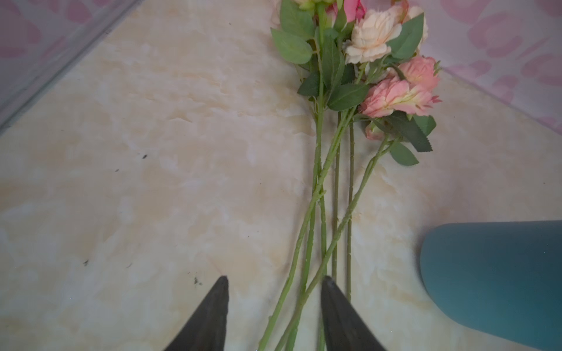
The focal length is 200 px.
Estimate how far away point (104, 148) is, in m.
0.206
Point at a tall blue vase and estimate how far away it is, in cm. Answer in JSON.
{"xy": [490, 267], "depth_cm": 15.9}
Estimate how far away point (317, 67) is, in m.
0.235
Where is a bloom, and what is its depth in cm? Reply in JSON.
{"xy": [379, 27], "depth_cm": 22.5}
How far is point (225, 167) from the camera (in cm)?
22.2
